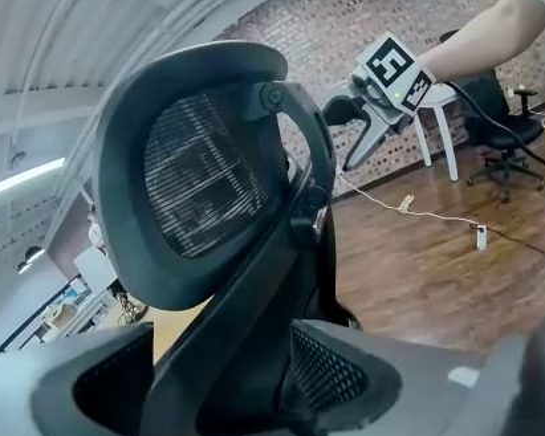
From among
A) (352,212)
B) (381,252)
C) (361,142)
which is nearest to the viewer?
(361,142)

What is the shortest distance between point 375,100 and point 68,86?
122.64 inches

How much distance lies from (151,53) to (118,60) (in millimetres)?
591

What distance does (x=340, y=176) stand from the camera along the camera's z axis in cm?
243.8

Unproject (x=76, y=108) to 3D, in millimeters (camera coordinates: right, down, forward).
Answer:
(-2201, -1371, 1464)

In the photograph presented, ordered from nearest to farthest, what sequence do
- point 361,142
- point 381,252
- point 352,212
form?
point 361,142 → point 381,252 → point 352,212

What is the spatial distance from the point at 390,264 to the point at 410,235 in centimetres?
33.1

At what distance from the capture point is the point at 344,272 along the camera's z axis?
5.125 feet

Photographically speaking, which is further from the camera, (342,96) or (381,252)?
(381,252)

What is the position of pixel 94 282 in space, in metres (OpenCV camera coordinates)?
(-0.744, 0.282, 0.612)

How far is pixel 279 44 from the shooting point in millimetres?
1831

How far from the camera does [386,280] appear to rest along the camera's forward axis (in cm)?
129.6

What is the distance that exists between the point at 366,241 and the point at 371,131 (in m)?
1.652

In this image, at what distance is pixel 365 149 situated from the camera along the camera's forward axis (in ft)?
0.926

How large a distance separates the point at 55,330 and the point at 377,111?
2632mm

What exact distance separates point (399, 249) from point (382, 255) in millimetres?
136

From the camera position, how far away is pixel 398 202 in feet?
6.371

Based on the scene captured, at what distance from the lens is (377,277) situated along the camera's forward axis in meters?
1.361

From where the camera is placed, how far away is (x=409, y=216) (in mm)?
1698

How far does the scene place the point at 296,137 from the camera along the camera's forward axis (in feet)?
7.552

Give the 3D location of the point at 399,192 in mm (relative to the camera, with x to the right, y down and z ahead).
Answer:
(1368, -271, 2057)

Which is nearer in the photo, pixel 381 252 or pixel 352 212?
pixel 381 252

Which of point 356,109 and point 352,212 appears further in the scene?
point 352,212
